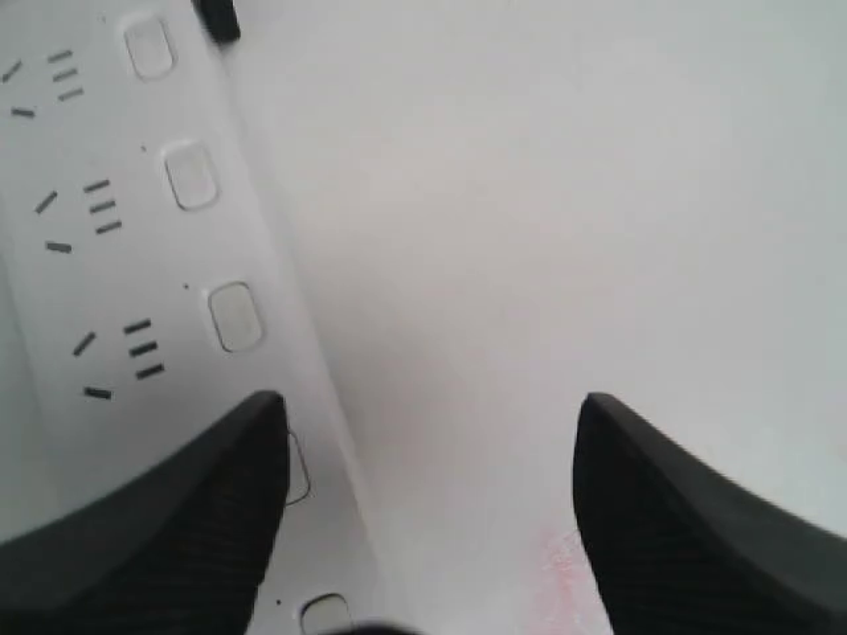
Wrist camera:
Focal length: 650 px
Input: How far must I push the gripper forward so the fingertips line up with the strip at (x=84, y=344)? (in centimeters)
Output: Around 6 cm
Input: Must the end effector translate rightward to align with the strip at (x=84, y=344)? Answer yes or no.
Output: No
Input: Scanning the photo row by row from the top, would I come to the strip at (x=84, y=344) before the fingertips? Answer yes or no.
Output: Yes
